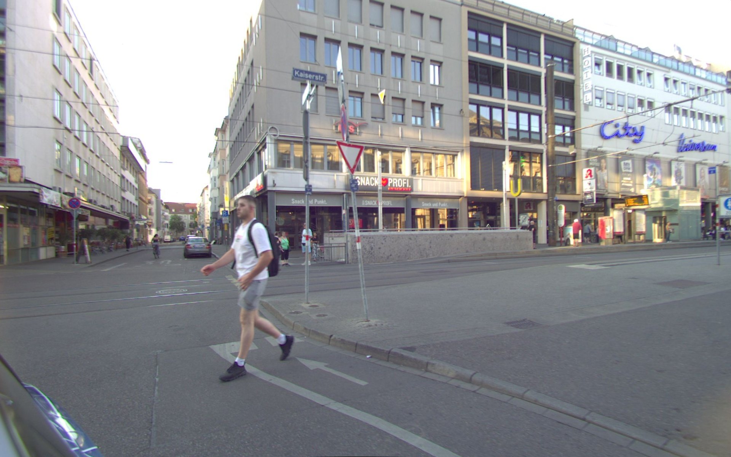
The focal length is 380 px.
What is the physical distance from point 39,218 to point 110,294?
17774mm

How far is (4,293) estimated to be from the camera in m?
11.2

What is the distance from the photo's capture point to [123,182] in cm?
5087

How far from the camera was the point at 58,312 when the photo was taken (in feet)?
25.7

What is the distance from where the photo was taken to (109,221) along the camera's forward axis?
3945 centimetres

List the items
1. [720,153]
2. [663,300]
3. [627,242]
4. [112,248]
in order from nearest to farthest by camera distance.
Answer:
[663,300]
[627,242]
[112,248]
[720,153]

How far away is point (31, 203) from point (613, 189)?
152ft

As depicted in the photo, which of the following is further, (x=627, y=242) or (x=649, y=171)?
(x=649, y=171)

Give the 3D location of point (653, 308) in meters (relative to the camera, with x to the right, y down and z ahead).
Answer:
(4.96, 1.33, 6.41)

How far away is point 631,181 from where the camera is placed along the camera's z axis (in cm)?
3805

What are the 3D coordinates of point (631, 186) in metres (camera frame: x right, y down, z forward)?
(27.02, -3.98, 37.86)

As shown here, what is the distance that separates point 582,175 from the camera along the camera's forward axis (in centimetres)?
3504

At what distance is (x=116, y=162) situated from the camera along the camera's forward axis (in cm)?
4444

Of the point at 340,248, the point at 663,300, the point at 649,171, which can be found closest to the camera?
the point at 663,300

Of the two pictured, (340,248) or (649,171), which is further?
(649,171)

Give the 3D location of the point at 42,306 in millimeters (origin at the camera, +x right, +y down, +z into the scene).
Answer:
(-7367, 1784, 8803)

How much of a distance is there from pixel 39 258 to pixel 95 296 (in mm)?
17692

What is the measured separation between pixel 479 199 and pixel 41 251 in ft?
101

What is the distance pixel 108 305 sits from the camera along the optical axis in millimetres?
8654

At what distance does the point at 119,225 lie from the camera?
46.7 meters

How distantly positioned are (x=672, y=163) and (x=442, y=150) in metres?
30.4

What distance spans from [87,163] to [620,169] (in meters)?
48.2

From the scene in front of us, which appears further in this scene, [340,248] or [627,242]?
[627,242]
